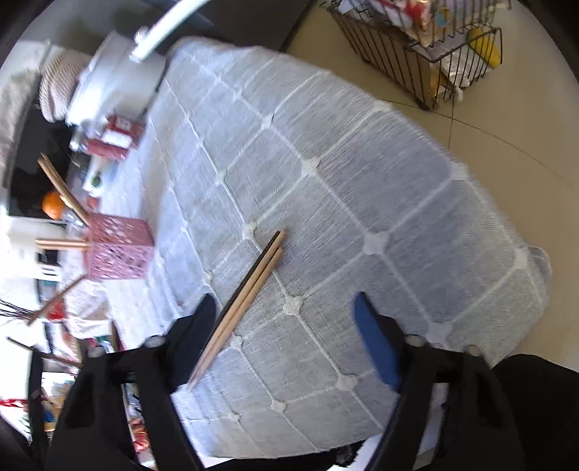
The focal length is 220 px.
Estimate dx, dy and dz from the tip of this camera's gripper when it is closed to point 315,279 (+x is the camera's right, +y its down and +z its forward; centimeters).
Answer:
(1.9, -1.0, 2.1)

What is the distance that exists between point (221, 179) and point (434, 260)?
0.640 feet

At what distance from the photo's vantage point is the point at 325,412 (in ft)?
0.45

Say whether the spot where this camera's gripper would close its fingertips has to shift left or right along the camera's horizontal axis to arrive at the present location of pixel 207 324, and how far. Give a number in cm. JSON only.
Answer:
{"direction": "left", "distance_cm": 3.8}

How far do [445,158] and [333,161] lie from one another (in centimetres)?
7.8

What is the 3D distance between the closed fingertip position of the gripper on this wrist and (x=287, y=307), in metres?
0.03

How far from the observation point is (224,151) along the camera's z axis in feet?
0.69

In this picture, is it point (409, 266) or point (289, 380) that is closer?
point (409, 266)

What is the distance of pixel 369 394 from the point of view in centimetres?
12.1

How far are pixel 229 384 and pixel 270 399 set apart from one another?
5.1cm

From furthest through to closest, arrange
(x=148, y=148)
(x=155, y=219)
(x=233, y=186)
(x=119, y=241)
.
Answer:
(x=148, y=148) → (x=155, y=219) → (x=119, y=241) → (x=233, y=186)

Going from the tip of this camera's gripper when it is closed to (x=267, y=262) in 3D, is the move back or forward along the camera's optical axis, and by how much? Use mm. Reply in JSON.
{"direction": "forward", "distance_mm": 40}

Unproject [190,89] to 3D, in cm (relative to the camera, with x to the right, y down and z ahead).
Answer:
(-14.9, -23.4, 26.7)

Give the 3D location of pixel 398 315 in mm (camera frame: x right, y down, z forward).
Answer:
(70, 47, 119)

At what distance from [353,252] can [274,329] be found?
8.4cm

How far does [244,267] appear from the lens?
186 millimetres

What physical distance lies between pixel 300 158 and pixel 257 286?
4.11 inches

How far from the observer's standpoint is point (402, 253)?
12.1 cm

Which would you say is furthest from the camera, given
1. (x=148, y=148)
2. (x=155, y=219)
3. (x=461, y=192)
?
(x=148, y=148)

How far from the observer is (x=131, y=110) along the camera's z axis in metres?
0.32

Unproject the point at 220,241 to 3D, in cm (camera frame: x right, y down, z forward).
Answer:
(-6.1, 0.1, 20.4)

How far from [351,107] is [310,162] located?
0.06m

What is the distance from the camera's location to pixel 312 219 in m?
0.15

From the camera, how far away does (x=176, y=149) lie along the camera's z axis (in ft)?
0.87

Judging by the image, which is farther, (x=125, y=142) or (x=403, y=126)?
(x=125, y=142)

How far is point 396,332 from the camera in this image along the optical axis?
0.07 meters

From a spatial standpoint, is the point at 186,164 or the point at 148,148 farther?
the point at 148,148
